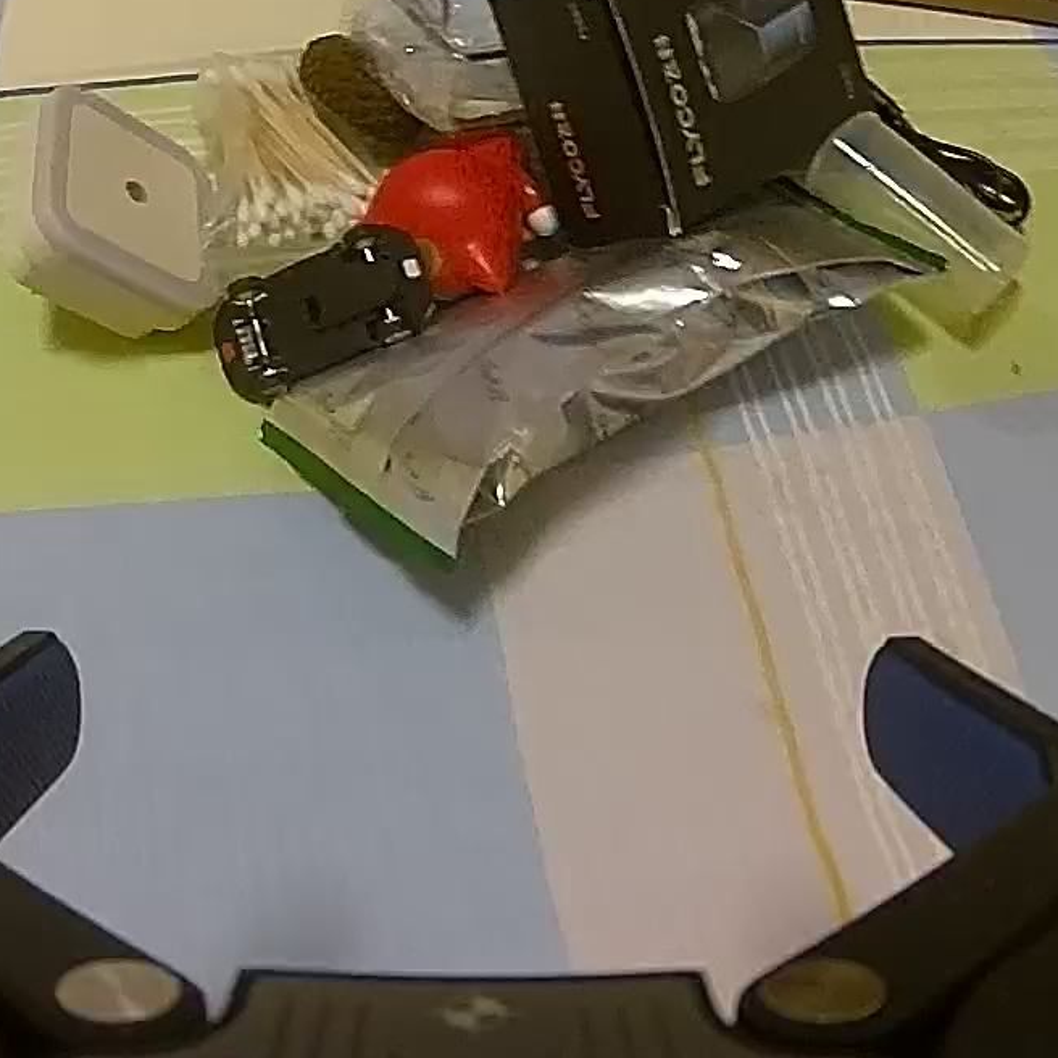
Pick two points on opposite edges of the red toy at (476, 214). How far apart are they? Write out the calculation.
Real size ~ 4.5 cm
Edges: (415, 152), (521, 260)
Size in the image = sqrt((521 - 415)**2 + (260 - 152)**2) = 151 px
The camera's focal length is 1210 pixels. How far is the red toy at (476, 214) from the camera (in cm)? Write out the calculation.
Distance from the camera = focal length * real size / size in the image = 1210 * 4.5 / 151 = 36.1 cm
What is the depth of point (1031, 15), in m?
0.480
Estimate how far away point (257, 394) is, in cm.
33.6
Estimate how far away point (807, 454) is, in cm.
34.7
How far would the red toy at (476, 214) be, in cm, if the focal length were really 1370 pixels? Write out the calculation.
Distance from the camera = focal length * real size / size in the image = 1370 * 4.5 / 151 = 40.8 cm
